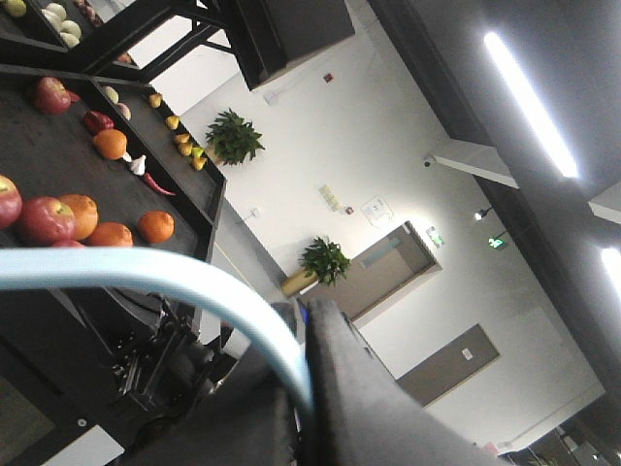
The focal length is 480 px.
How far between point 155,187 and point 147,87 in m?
1.184

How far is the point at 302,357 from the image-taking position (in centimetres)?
9.3

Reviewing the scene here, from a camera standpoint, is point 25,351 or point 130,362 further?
point 25,351

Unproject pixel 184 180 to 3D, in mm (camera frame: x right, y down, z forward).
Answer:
(-534, -161, 2267)

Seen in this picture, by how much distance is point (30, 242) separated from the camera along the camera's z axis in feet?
2.772

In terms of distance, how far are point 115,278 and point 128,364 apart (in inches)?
14.11

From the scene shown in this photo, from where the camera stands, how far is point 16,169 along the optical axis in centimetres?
100.2

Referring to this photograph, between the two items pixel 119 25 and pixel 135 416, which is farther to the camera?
pixel 119 25

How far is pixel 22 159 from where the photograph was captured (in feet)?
3.451

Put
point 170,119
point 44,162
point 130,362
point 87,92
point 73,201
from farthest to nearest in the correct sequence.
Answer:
point 170,119
point 87,92
point 44,162
point 73,201
point 130,362

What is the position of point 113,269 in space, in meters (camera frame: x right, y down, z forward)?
(-0.027, 0.008, 0.072)

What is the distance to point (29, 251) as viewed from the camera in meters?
0.080

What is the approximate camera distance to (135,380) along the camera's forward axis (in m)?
0.385

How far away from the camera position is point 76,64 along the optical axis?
1.643 metres

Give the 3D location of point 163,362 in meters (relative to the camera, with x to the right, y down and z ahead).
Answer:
(-0.111, 0.122, 0.397)

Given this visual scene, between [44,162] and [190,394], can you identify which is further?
[44,162]

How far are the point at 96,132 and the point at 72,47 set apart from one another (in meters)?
0.498

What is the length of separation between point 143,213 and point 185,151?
122.9cm

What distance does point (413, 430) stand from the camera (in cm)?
6.5

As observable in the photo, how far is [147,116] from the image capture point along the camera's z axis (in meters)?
2.467

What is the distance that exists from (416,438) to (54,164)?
128.5 cm

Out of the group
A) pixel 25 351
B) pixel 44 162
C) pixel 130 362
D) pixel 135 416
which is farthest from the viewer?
pixel 44 162

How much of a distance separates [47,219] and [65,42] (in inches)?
45.54
